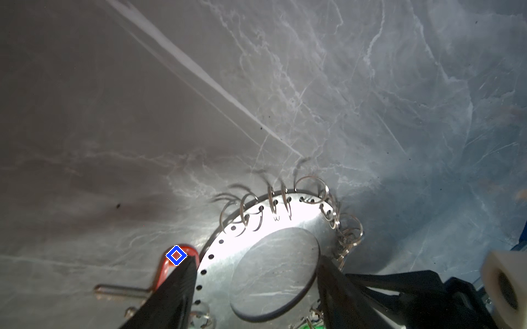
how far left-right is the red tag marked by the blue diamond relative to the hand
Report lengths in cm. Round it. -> left: 5 centimeters
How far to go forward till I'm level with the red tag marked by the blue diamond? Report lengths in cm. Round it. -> 2 centimeters
